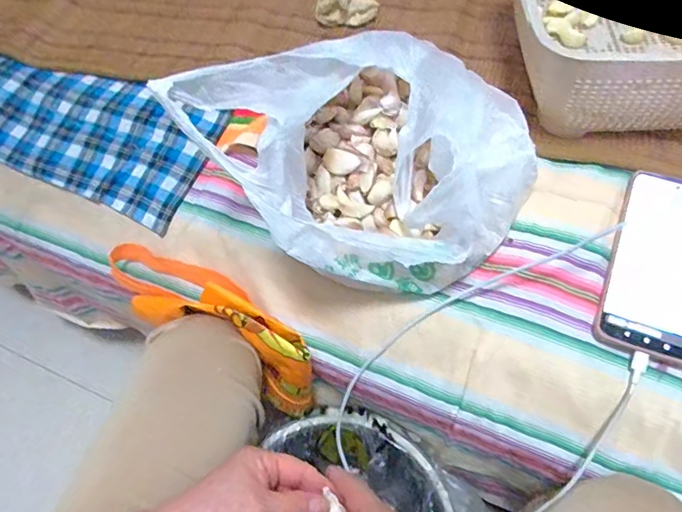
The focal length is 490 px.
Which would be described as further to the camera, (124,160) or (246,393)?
(124,160)

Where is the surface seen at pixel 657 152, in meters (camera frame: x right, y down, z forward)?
(0.293, -0.096, 0.443)

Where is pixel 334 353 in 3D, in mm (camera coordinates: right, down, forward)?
(-6, 92, 463)

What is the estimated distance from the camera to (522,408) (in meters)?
0.410

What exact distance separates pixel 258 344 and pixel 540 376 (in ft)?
0.815

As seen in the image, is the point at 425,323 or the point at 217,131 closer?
the point at 425,323

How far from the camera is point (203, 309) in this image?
45.5 cm

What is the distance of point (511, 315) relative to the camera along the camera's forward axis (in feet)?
1.341

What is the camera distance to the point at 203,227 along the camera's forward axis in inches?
19.22

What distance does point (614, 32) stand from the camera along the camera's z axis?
1.707 ft

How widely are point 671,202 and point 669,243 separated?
40 millimetres

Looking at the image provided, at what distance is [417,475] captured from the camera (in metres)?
0.515

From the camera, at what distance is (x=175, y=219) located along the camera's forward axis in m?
0.504

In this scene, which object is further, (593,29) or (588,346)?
(593,29)

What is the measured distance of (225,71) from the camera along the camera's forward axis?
348 mm

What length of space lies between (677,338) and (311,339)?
0.307 m

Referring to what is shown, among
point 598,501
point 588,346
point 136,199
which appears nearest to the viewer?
point 598,501

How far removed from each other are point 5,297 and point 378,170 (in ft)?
3.167

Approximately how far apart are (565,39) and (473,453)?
446 millimetres

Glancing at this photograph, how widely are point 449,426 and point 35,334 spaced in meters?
0.904

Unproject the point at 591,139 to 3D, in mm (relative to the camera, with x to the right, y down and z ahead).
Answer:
(239, -111, 459)

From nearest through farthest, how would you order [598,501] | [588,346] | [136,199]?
[598,501], [588,346], [136,199]

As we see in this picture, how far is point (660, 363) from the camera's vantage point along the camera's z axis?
15.08 inches
